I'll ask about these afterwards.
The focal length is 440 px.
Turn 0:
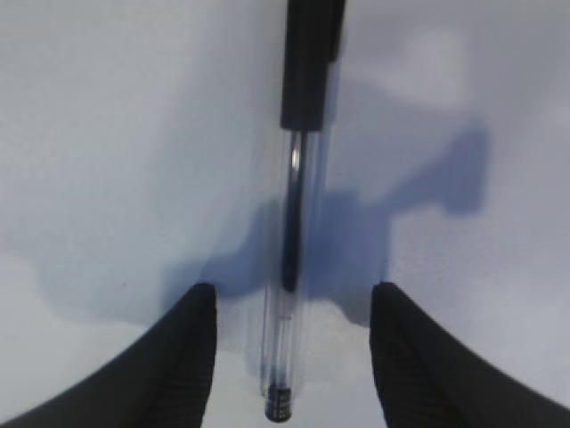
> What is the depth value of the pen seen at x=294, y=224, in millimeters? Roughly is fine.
approx. 111 mm
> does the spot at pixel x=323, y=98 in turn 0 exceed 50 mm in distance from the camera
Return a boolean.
true
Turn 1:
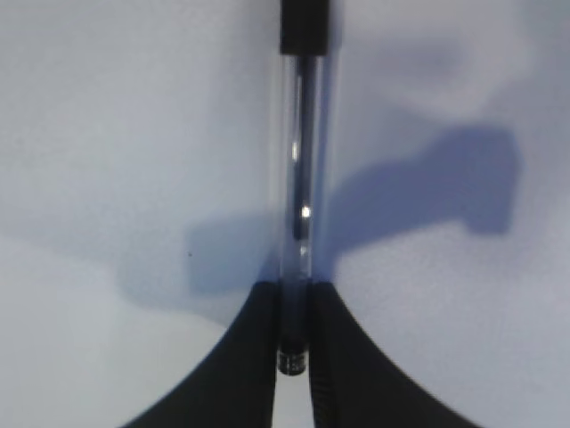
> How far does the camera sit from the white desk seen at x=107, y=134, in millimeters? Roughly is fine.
approx. 101 mm
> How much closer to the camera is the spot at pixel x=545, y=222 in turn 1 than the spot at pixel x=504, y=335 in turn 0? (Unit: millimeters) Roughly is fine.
21 mm
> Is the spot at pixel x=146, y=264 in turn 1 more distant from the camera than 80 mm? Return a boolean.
true
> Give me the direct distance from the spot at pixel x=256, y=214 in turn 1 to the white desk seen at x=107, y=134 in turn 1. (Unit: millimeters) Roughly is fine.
approx. 39 mm
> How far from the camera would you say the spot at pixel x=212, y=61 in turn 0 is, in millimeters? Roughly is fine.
approx. 99 mm
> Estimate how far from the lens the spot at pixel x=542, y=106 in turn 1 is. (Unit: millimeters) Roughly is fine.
approx. 98 mm
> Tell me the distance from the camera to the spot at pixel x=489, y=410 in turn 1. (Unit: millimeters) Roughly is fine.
approx. 126 mm
